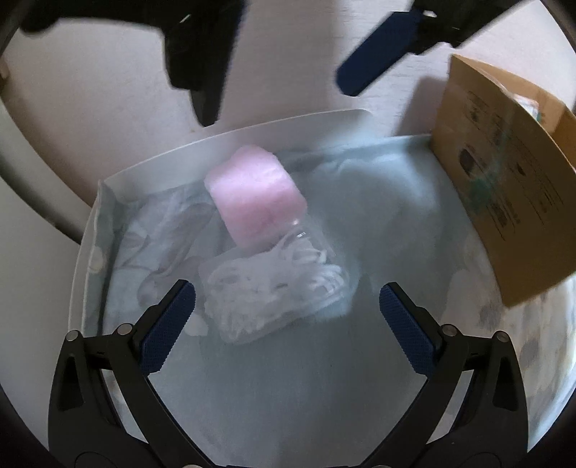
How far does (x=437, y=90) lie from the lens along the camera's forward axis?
0.394ft

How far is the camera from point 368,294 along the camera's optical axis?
10.6 cm

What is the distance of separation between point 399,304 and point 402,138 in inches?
5.72

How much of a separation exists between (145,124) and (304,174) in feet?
0.529

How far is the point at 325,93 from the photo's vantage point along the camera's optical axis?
5.67 inches

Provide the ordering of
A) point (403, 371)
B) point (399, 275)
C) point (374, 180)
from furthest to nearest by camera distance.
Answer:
point (374, 180)
point (399, 275)
point (403, 371)

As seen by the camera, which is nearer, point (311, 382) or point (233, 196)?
point (311, 382)

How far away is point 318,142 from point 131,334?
184 millimetres

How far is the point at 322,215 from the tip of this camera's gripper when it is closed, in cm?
5.4

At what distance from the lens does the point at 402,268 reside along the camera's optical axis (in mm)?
110

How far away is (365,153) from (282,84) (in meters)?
0.086

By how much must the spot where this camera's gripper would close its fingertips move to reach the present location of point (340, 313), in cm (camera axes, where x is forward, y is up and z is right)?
(-2.6, -0.3, 2.9)

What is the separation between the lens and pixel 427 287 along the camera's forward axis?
101 millimetres

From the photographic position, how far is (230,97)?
14.9cm

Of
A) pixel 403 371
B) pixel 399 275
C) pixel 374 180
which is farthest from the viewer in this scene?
pixel 374 180

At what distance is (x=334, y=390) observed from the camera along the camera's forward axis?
0.085m

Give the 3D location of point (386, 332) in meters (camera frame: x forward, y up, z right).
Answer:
(0.095, -0.048, 0.052)

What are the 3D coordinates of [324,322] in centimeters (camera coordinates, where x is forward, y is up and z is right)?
(10.3, -4.3, 2.1)

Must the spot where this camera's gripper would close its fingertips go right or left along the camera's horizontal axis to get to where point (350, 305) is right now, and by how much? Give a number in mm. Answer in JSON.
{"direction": "right", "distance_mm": 35}

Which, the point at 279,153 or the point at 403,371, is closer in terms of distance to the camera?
the point at 403,371

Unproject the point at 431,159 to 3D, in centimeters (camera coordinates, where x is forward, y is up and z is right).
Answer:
(14.6, 6.7, 12.6)

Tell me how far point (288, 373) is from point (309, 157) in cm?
14.7

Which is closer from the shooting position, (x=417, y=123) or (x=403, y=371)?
(x=403, y=371)

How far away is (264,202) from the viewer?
0.433 ft

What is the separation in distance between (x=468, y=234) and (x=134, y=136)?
11.91 inches

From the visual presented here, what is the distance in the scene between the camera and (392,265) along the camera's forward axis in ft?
0.365

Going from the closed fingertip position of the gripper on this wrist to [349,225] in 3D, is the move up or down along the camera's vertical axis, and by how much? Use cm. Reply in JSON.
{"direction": "up", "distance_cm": 4.2}
